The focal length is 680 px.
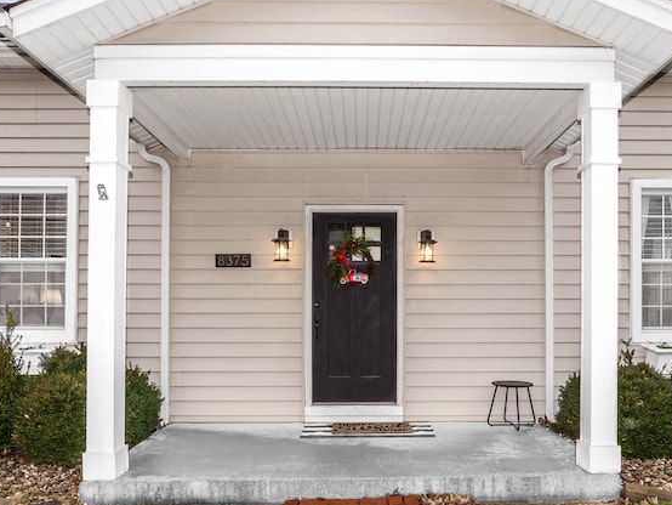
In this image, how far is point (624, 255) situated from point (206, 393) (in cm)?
412

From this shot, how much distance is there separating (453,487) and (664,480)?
1.52 metres

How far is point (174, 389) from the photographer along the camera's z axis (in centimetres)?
645

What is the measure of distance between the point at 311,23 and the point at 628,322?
4058mm

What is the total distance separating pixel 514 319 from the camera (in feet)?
21.3

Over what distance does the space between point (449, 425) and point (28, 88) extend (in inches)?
197

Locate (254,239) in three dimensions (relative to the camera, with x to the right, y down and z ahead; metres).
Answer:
(-0.78, -0.12, 6.54)

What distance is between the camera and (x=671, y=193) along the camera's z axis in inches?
251

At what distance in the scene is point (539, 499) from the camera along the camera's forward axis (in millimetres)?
4491

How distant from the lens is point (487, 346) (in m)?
6.48

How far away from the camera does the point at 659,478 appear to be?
15.6 ft

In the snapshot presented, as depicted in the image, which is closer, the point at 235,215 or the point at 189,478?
the point at 189,478

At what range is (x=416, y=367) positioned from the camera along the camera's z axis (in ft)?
21.3

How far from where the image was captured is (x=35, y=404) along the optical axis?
16.3ft

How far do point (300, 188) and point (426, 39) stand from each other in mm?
2452

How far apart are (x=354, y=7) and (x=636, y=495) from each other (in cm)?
367

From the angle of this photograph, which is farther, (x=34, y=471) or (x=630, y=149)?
(x=630, y=149)

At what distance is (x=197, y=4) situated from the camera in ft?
14.5

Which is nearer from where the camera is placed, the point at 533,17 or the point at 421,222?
the point at 533,17

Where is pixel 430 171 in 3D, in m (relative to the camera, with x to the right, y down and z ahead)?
(0.90, -0.78, 6.54)

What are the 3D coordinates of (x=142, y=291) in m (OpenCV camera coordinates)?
(-1.82, 0.37, 6.47)
